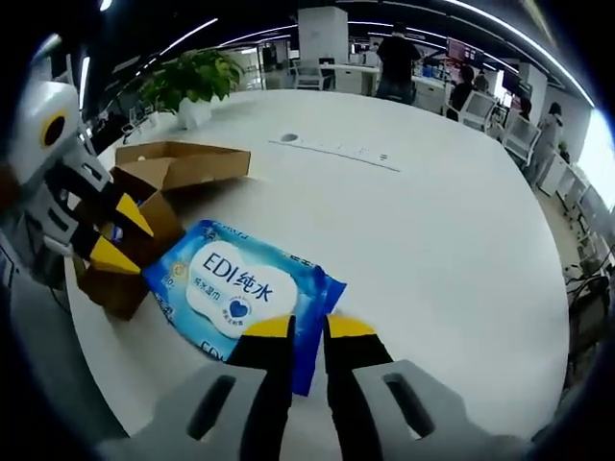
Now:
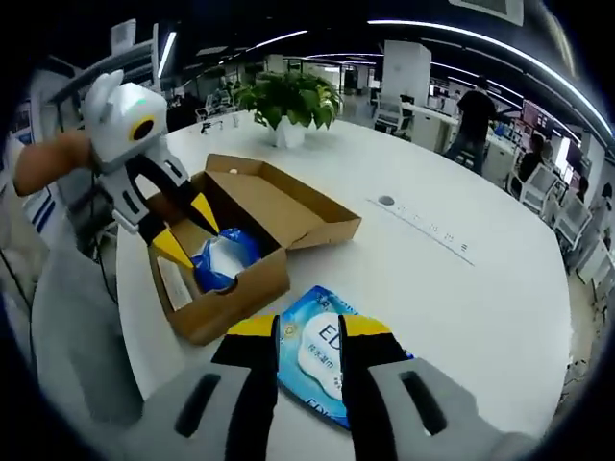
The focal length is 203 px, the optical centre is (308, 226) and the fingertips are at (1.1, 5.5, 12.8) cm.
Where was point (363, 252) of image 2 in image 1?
[266, 185]
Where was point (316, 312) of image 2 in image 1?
[202, 245]
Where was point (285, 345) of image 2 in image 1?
[176, 286]
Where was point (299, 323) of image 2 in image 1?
[186, 260]
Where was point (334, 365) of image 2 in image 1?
[222, 296]
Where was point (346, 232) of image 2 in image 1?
[234, 168]
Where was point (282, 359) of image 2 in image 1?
[172, 302]
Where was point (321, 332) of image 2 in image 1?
[205, 263]
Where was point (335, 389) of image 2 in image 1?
[226, 324]
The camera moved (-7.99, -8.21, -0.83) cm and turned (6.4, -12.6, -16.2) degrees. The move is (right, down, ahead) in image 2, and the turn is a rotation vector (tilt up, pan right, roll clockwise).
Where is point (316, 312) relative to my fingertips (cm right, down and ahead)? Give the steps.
Same point in image 1: (202, 245)
Lens distortion: too large to triangulate
Depth by eye ≈ 21.7 cm
Right of the camera ≈ 1.0 cm
Down from the camera ≈ 9.8 cm
Offset = (right, down, depth) − fingertips = (1.0, 9.8, 21.7) − (1.1, 5.5, 12.8) = (-0.1, 4.3, 8.9) cm
If I closed now, would that point be between the fingertips? no
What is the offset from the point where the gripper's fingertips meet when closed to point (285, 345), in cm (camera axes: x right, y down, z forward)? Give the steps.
Same point in image 1: (176, 286)
Lens distortion: too large to triangulate
Depth by eye ≈ 18.6 cm
Right of the camera ≈ -2.3 cm
Down from the camera ≈ 12.4 cm
Offset = (right, down, depth) − fingertips = (-2.3, 12.4, 18.6) − (1.1, 5.5, 12.8) = (-3.4, 6.9, 5.8) cm
If I closed now, would that point be between the fingertips? no
